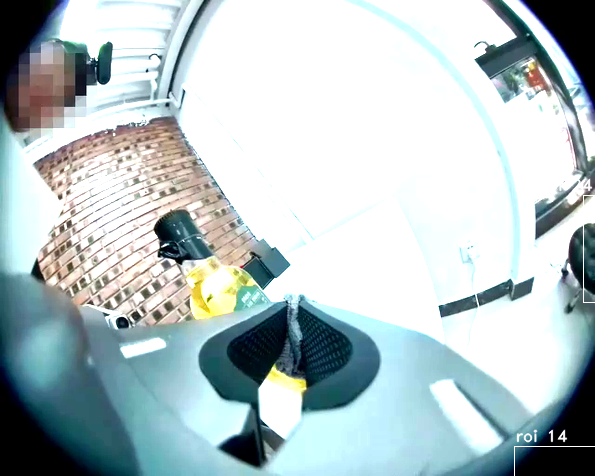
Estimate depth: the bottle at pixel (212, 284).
I'd estimate 9.0 cm.
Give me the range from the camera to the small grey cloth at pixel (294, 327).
Its depth is about 9.3 cm.
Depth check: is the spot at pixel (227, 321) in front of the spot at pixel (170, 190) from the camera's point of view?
yes
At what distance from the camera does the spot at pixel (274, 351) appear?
7.8 cm.
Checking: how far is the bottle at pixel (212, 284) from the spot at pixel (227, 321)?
Straight line: 3.6 cm.
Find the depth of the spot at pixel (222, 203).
The camera is 91.6 cm from the spot at pixel (222, 203).
